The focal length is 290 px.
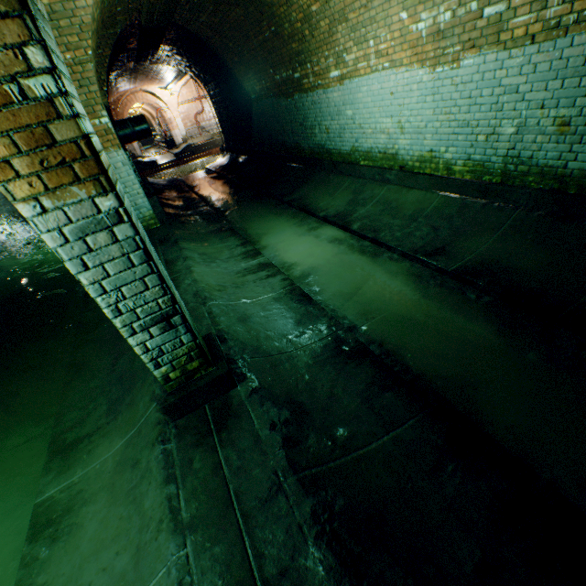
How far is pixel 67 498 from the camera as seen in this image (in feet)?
8.26

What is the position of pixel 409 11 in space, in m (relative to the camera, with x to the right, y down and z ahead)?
(1.68, -4.06, 4.23)

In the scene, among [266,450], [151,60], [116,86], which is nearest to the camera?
[266,450]

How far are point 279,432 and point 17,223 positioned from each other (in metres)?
14.4

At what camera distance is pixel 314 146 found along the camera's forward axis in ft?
26.7

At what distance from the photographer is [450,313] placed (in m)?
3.41

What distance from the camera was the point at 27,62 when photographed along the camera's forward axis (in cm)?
129

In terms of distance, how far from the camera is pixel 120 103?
76.7 ft

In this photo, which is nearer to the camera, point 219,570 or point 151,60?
point 219,570

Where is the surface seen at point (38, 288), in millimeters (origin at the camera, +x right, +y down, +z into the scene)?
(-6138, -100, 7078)

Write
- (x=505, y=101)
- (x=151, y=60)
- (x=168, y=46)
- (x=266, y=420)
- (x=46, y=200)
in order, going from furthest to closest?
(x=151, y=60)
(x=168, y=46)
(x=505, y=101)
(x=266, y=420)
(x=46, y=200)

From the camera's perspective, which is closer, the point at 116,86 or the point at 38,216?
the point at 38,216

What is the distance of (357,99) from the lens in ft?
19.5

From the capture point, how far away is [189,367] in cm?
245

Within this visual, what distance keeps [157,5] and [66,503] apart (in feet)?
31.8

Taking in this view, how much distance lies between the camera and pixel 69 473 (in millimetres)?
2705

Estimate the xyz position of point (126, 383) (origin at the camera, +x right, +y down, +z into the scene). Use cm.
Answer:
(-188, 102, 331)

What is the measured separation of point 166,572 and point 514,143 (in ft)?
18.3

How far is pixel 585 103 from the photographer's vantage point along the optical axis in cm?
312

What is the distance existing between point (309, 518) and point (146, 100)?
31.4 meters

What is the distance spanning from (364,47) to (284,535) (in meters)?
6.87

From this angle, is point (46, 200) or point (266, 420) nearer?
point (46, 200)

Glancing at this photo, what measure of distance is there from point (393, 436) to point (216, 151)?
29.2 m
